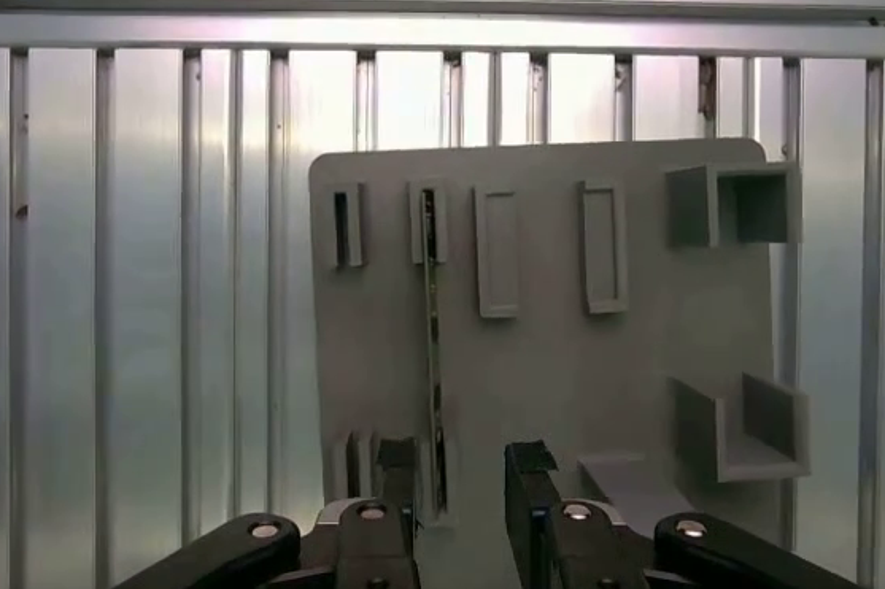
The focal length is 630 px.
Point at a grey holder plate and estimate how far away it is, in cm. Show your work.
Location: (577, 311)
Edge pixels: (319, 378), (771, 361)
Size in the image = √((771 - 319)² + (378 - 361)²) = 452 px
Real size ≈ 20.6 cm
Distance from the camera = focal length · real size / size in the image = 630 · 20.6 / 452 = 28.7 cm
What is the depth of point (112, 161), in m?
0.291
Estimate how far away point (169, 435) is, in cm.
28.9
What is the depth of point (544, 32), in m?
0.290
